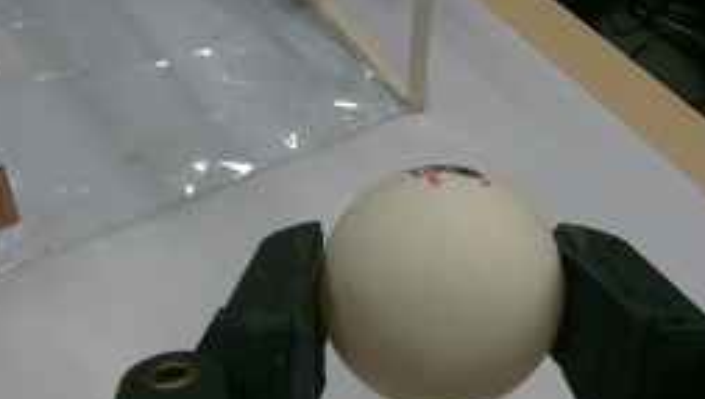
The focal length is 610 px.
foreground pick, the smooth cream-white ball at (x=444, y=288) vs the point at (x=110, y=216) = The smooth cream-white ball at (x=444, y=288).
more distant: the point at (x=218, y=182) or the point at (x=500, y=29) = The point at (x=500, y=29).
the point at (x=455, y=249) observed depth = 71 mm.
the point at (x=199, y=32) ↔ the smooth cream-white ball at (x=444, y=288) distance = 346 mm.
the point at (x=277, y=135) distance from lens = 334 mm.
